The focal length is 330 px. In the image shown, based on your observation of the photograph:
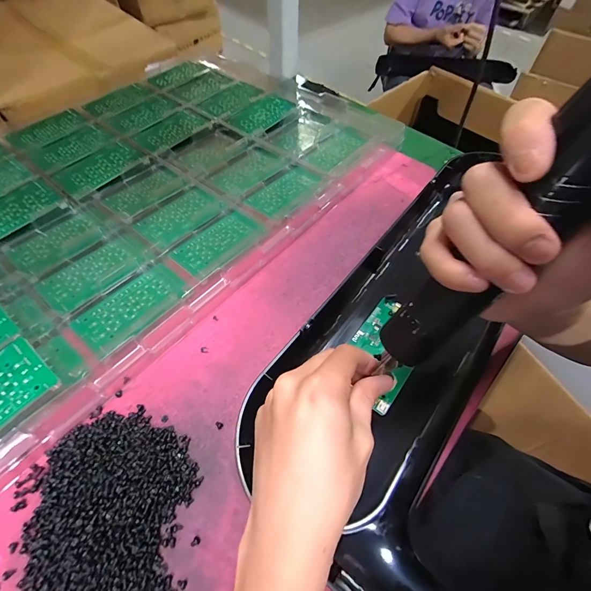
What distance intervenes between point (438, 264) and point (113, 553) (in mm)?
276

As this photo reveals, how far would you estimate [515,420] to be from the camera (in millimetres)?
614

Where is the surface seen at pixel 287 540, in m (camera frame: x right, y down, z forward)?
(-0.004, 0.129, 0.173)

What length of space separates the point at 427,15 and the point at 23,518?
5.856ft

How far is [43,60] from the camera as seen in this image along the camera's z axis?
89.6 centimetres

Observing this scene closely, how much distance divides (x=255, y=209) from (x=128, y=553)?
0.343 m

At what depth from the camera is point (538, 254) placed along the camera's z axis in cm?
14.1

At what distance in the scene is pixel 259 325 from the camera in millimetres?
332

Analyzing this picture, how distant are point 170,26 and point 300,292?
2720mm

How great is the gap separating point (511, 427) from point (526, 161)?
0.654 metres

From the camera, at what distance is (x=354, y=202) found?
0.431m

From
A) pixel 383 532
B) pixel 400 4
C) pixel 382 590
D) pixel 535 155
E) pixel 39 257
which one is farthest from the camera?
pixel 400 4

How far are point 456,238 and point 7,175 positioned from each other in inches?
20.98

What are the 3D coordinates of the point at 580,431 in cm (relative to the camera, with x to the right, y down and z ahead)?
(48.2, 23.1, 55.5)

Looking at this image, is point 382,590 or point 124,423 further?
point 124,423

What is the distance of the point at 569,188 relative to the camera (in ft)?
0.437

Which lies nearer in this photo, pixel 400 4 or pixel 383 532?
pixel 383 532

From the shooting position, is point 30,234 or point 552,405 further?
point 552,405

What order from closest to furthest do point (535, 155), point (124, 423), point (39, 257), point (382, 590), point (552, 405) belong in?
point (535, 155) → point (382, 590) → point (124, 423) → point (39, 257) → point (552, 405)

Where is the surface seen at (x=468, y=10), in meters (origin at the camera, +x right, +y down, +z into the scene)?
(0.668, -1.098, 1.265)

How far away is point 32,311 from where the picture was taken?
1.036 feet

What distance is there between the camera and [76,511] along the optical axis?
23.0cm

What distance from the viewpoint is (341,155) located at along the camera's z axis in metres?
0.468
